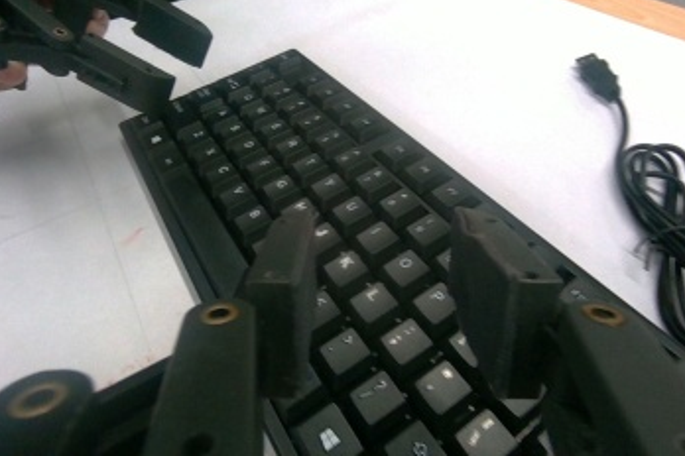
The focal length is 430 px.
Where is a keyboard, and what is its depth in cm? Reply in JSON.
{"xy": [268, 146], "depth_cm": 22.9}
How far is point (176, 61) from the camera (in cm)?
33.3
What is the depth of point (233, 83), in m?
0.27
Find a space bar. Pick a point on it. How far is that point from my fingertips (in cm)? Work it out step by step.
Where the fingertips would meet: at (379, 244), depth ≈ 11.2 cm
Space bar: at (223, 264), depth ≈ 18.0 cm
Forward = object depth - fingertip depth = 18.0 - 11.2 = 6.8 cm
Right of the fingertips ≈ -6.0 cm
Down from the fingertips ≈ 1.2 cm
Distance = sqrt(forward^2 + right^2 + down^2) = sqrt(6.8^2 + (-6.0)^2 + 1.2^2) = 9.1 cm
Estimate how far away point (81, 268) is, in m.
0.21
